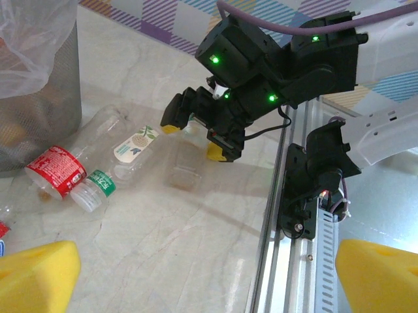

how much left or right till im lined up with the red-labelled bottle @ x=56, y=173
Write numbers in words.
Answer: Nineteen centimetres to the left.
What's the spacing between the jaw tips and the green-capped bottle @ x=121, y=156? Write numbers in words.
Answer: Thirty centimetres.
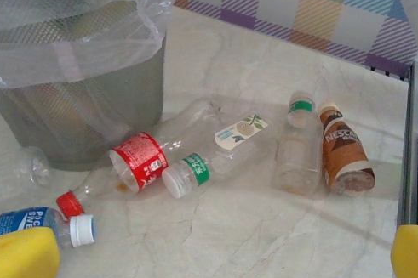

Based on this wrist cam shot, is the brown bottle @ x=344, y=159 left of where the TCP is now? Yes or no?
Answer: No.
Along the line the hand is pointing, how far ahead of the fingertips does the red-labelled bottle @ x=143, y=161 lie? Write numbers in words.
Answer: Twenty-six centimetres.
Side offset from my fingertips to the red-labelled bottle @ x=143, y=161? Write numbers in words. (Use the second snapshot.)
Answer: Nine centimetres to the left.
